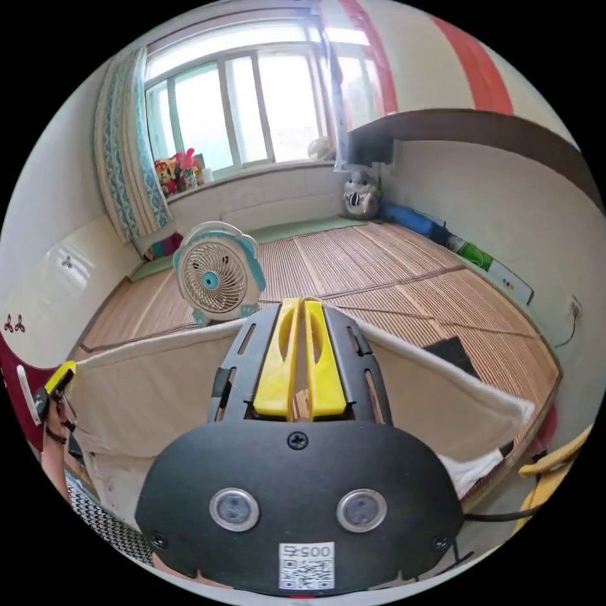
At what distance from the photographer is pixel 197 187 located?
1182 millimetres

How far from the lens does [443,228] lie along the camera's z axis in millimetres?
959

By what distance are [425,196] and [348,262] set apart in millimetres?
1026

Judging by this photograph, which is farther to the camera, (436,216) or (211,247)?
(436,216)

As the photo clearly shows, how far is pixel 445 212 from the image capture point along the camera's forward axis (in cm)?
95.5

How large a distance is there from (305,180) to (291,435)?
1789mm

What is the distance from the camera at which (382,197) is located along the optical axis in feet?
4.940

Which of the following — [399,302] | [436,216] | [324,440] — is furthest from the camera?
[436,216]

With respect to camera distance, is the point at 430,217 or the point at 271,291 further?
the point at 430,217

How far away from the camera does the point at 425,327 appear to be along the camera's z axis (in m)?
0.505

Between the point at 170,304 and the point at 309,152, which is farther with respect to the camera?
the point at 309,152

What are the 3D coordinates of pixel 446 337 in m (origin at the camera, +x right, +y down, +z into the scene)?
(0.459, 0.098, 0.458)

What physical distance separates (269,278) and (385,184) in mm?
1567

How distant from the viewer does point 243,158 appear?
1.353 meters

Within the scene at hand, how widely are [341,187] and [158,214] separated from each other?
1.701 m

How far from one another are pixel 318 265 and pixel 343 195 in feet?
3.607

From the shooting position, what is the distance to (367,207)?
1293 millimetres

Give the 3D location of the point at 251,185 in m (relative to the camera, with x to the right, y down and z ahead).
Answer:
(-0.464, -1.071, 1.316)

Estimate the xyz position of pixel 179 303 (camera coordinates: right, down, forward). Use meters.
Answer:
(-0.644, -0.015, 0.787)

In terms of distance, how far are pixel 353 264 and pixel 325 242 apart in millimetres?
350

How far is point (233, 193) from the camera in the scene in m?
1.314

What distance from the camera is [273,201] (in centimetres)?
144.1

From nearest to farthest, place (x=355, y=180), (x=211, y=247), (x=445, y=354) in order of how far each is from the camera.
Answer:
(x=445, y=354), (x=211, y=247), (x=355, y=180)
